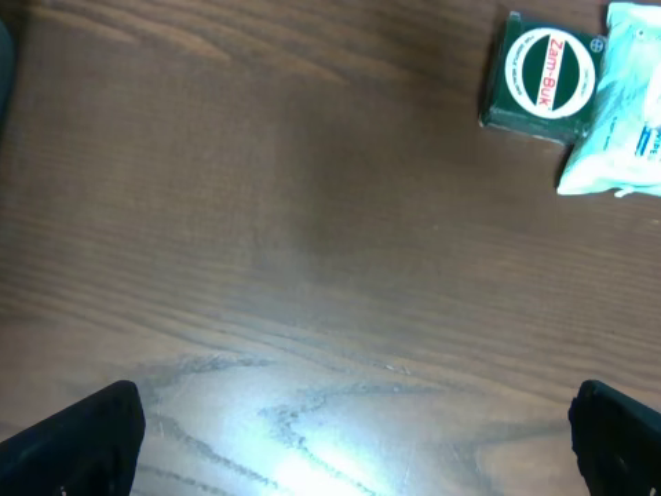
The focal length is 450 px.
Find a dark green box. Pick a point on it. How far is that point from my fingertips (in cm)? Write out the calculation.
Where the fingertips would meet: at (349, 407), depth: about 9.5 cm
Dark green box: at (537, 104), depth: about 26.5 cm
Forward = object depth - fingertip depth = 26.5 - 9.5 = 17.0 cm
Right of the fingertips: about 11.0 cm
Down from the fingertips: about -12.0 cm
Distance = sqrt(forward^2 + right^2 + down^2) = sqrt(17.0^2 + 11.0^2 + (-12.0)^2) = 23.5 cm
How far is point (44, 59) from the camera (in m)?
0.285
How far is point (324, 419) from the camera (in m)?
0.275
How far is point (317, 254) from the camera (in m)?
0.282
